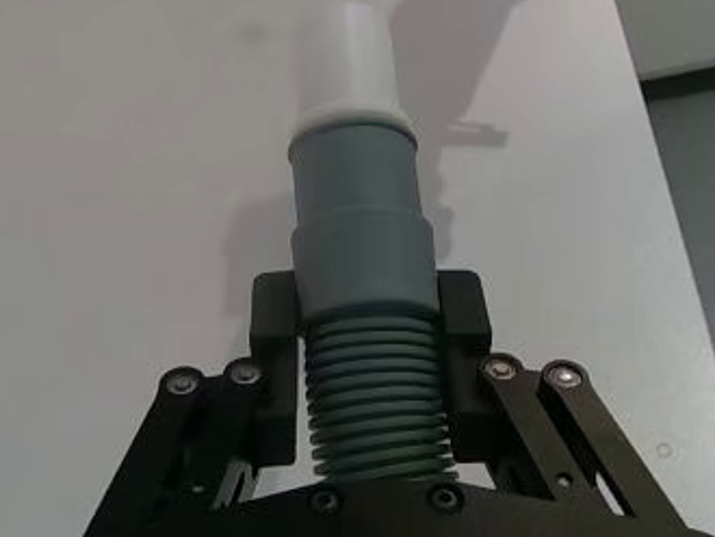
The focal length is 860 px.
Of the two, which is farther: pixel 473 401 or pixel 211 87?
pixel 211 87

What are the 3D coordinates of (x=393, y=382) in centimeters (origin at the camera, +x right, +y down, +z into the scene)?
(0.6, 1.9, 14.9)

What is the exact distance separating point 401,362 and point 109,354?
0.230m

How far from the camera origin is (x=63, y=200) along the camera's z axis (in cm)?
41.6

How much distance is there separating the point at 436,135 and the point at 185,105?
0.142 m

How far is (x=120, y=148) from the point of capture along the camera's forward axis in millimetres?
442

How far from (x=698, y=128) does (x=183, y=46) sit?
3.773 ft

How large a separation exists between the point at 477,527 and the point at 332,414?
0.152 ft

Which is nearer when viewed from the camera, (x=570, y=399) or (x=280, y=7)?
(x=570, y=399)

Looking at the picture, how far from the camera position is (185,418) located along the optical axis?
14.0cm

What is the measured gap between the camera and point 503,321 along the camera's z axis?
1.148 ft

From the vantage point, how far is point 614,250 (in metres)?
0.364

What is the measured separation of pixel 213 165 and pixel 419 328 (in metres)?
0.295

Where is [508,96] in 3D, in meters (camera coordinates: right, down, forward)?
(0.077, -0.089, 0.436)

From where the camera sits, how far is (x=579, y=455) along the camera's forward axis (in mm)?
140

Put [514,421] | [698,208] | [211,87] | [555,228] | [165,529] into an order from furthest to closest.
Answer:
1. [698,208]
2. [211,87]
3. [555,228]
4. [514,421]
5. [165,529]

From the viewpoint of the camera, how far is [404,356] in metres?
0.151

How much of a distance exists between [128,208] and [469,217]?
16.3cm

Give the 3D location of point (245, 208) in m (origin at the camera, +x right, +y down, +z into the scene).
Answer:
(-0.054, -0.029, 0.407)

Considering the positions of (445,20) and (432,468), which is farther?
(445,20)

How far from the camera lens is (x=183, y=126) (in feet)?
1.477

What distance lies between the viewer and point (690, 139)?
1.408 m

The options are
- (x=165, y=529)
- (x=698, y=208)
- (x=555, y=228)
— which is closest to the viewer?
(x=165, y=529)
